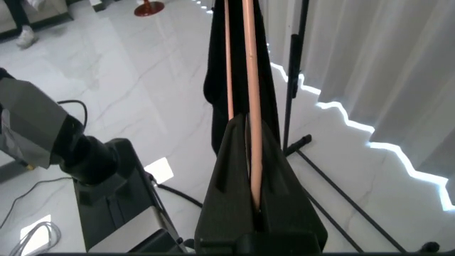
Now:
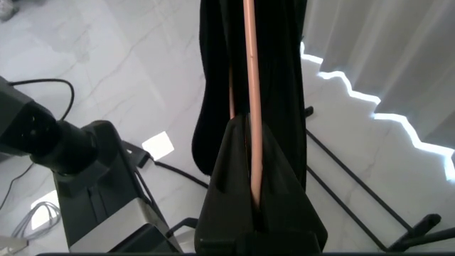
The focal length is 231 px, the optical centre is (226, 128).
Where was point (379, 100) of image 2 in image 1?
[373, 129]
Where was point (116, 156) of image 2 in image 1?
[134, 170]
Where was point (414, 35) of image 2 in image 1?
[400, 71]
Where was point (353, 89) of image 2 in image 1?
[349, 118]
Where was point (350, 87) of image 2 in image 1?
[347, 117]
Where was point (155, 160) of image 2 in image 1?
[158, 183]
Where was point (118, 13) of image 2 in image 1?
[129, 44]
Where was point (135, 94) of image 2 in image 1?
[141, 119]
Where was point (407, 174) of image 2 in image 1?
[403, 202]
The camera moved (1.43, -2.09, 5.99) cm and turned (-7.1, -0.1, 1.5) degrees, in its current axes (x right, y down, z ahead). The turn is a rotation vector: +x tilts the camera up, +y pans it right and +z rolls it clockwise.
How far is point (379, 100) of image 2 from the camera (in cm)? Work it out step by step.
Match in image 1: (373, 129)
Lens distortion: small
With the camera's turn undone = (373, 129) rotated by (7.1, 0.1, -1.5) degrees = (374, 96)
Parallax in x = 374 - 379 = -5 px, too small to triangulate
Depth ≈ 121.9 cm
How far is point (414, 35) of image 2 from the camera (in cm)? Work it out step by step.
Match in image 1: (400, 71)
Lens distortion: small
With the camera's turn undone = (400, 71) rotated by (7.1, 0.1, -1.5) degrees = (406, 35)
Parallax in x = 406 - 414 = -8 px, too small to triangulate
Depth ≈ 93.8 cm
